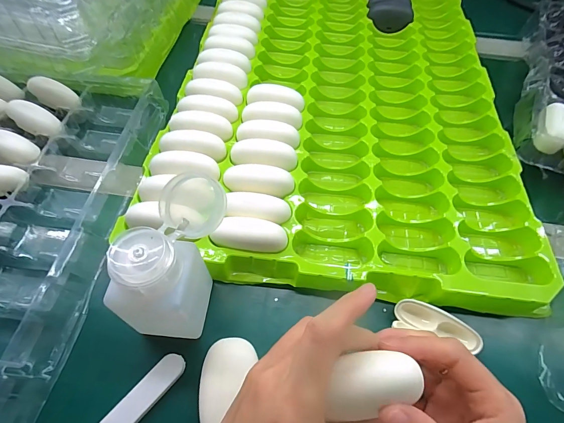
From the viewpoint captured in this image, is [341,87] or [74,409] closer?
[74,409]

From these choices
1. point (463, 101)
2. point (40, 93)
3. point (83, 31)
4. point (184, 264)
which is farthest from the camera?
point (463, 101)

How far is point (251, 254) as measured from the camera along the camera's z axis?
10.83 inches

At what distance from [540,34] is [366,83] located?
314 millimetres

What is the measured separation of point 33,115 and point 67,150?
47 millimetres

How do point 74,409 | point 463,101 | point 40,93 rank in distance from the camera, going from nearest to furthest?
point 74,409
point 40,93
point 463,101

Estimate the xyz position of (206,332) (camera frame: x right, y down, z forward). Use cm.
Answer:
(-6.3, 10.2, 26.7)

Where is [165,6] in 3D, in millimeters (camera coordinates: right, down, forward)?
(-168, -297, 461)

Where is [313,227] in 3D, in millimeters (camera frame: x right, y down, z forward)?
(31, 16, 312)

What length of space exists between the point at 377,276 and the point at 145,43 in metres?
0.419

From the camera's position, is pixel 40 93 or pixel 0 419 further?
pixel 40 93

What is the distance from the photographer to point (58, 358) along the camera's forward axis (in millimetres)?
240

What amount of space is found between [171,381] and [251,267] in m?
0.105

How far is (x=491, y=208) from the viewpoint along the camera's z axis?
1.055 ft

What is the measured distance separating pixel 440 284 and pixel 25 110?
0.444 m

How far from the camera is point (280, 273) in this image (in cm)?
27.9

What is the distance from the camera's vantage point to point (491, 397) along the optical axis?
0.545 feet

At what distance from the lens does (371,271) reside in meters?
0.267

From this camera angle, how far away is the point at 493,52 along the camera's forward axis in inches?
19.98

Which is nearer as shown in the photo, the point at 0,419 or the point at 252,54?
the point at 0,419

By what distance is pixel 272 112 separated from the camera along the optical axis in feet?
1.184

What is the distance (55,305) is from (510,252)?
42.3 cm

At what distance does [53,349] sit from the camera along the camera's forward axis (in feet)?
0.792
